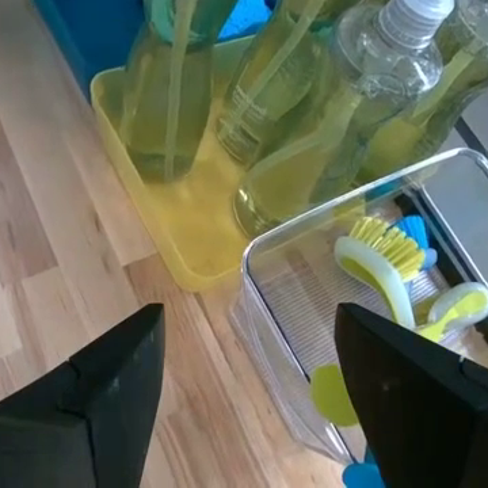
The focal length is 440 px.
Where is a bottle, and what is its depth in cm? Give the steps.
Location: (167, 82)
Edges: (125, 75), (210, 95)
Apparent size = sqrt((210 - 125)^2 + (95 - 75)^2) = 87 px
Physical size ≈ 6.3 cm
Depth = focal length * physical size / apparent size = 440 * 6.3 / 87 = 31.9 cm
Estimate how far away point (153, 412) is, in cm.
9.4
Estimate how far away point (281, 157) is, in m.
0.328
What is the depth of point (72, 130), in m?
0.391
